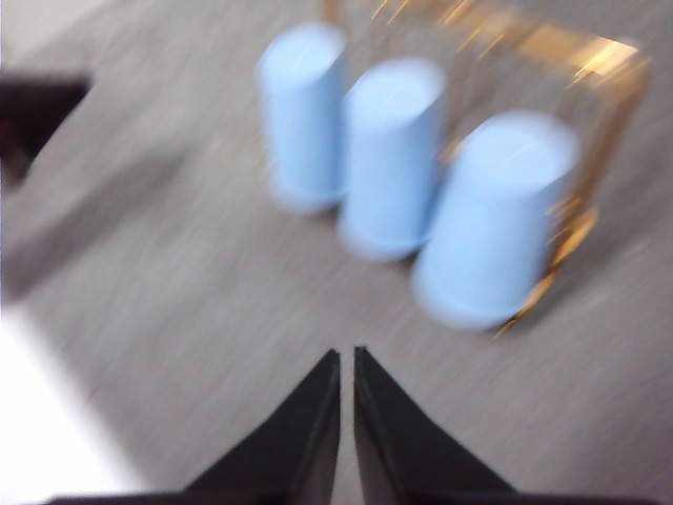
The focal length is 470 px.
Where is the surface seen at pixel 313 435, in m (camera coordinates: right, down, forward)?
(-0.005, 0.031, 0.080)

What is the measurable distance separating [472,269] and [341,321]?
0.428ft

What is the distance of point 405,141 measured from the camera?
292 millimetres

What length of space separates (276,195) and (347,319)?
0.157 metres

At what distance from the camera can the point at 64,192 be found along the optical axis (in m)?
0.516

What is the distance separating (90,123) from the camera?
22.86 inches

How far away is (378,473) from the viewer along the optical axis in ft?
0.287

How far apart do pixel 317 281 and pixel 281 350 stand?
0.067 m

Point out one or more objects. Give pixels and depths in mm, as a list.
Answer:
- cupholder (589,63): 248 mm

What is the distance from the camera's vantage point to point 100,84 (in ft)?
2.059

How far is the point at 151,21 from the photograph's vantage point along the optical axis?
69.9cm

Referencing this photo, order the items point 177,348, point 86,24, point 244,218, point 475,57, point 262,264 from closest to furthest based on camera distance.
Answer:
point 177,348 < point 262,264 < point 244,218 < point 475,57 < point 86,24

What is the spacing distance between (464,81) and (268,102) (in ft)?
0.887

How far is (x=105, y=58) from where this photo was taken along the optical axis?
66.2 cm

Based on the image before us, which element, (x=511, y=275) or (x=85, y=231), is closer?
(x=511, y=275)

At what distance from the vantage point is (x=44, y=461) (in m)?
0.349

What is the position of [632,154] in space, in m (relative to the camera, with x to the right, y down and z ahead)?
(0.260, -0.088, 0.431)

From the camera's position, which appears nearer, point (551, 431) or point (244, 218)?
point (551, 431)
